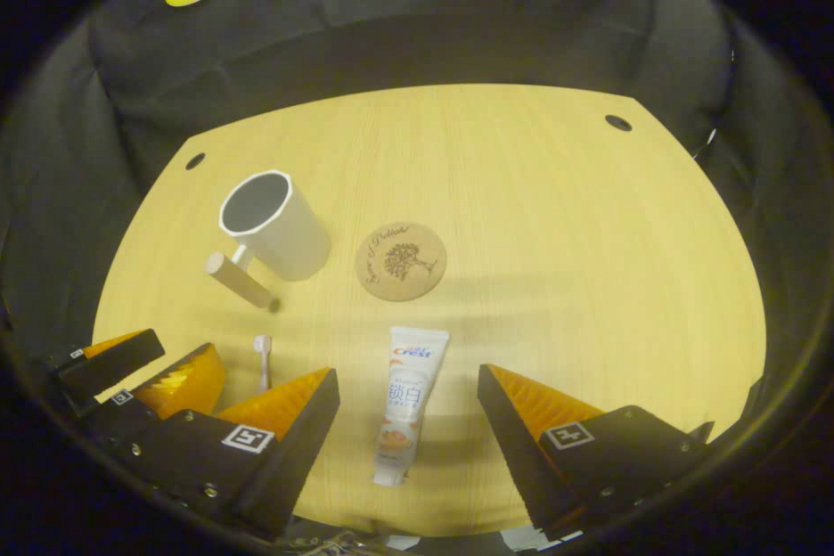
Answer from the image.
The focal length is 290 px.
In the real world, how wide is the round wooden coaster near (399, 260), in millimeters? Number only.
98

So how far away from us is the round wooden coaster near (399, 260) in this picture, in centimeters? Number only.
30.4

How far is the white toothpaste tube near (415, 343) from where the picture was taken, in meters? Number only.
0.244

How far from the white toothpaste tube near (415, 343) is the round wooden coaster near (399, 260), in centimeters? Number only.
10.2

